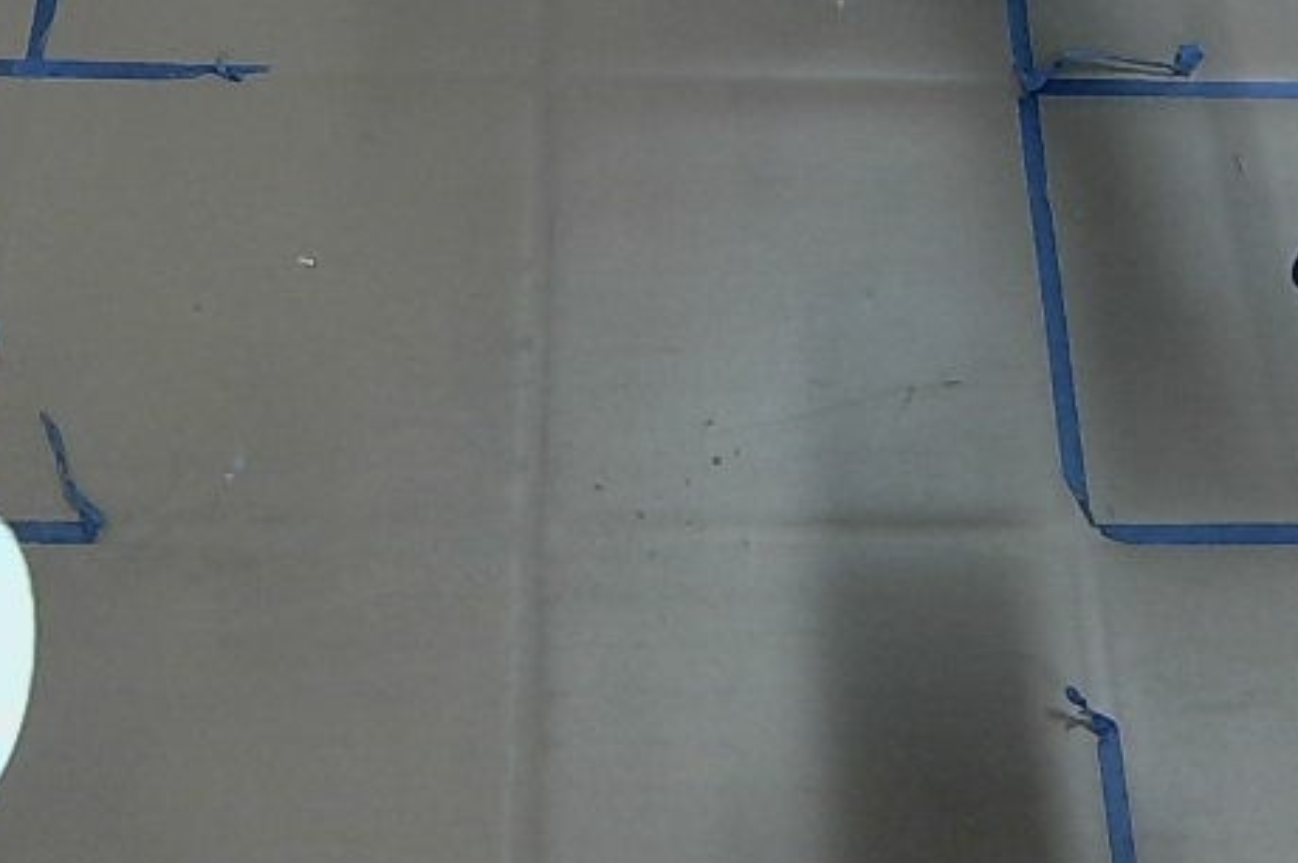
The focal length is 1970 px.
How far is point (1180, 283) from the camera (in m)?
0.935
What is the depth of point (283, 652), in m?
0.824
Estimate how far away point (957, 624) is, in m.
0.840
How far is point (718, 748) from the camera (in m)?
0.813
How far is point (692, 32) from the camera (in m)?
0.989
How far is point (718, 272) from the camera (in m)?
0.922
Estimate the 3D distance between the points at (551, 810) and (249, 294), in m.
0.276
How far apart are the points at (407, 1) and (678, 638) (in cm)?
35.6
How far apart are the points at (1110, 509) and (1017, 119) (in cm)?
21.0
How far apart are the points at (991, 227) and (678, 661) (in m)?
0.262
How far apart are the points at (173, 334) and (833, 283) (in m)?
0.305
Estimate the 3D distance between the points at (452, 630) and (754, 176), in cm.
26.3
